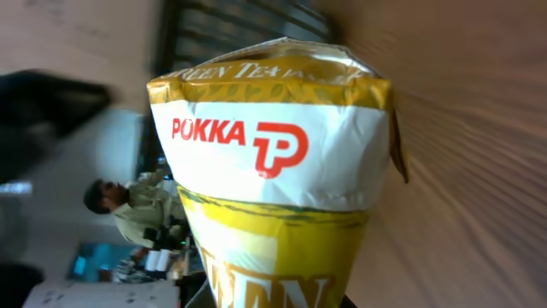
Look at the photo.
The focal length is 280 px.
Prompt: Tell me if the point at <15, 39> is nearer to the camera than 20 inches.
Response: nope

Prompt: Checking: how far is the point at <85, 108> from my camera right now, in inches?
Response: around 9.7 inches

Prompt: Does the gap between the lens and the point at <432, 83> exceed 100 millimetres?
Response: yep

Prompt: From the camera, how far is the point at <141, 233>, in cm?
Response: around 170.7 centimetres

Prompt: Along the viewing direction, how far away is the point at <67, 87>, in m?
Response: around 0.240 metres

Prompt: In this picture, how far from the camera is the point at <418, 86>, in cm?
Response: around 28.6 centimetres

